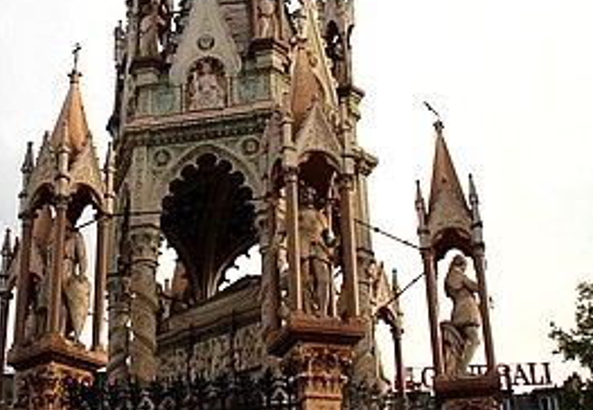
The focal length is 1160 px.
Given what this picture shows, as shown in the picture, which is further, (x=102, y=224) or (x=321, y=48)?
(x=321, y=48)

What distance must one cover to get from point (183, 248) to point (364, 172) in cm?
388

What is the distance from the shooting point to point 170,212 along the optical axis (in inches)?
851

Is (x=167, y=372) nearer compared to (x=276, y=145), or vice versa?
(x=276, y=145)

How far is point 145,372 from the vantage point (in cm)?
1866

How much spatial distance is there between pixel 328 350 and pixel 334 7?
11180 mm

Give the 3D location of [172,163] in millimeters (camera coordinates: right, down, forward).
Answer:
(-2165, -728, 20121)

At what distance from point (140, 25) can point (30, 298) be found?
307 inches

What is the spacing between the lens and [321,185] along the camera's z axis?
56.2 ft

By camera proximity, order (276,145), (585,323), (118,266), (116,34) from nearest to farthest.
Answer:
(276,145), (118,266), (116,34), (585,323)

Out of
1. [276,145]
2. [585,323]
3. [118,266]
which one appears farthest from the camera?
[585,323]

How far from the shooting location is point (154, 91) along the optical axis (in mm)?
20891

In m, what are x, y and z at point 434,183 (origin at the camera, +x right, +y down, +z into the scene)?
(2.23, -0.36, 19.28)

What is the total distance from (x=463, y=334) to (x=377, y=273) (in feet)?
14.2

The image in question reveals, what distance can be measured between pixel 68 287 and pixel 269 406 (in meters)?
3.23

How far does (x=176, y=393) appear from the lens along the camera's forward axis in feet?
47.5

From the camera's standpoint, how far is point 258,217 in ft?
63.3

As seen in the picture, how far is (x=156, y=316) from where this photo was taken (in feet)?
65.2

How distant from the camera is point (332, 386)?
14073 millimetres

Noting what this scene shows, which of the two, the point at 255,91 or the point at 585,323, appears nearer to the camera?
the point at 255,91

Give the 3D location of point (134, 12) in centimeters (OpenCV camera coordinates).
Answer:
(-315, -375, 2222)

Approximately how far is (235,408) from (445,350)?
4.67 metres

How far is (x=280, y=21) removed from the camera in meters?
21.5
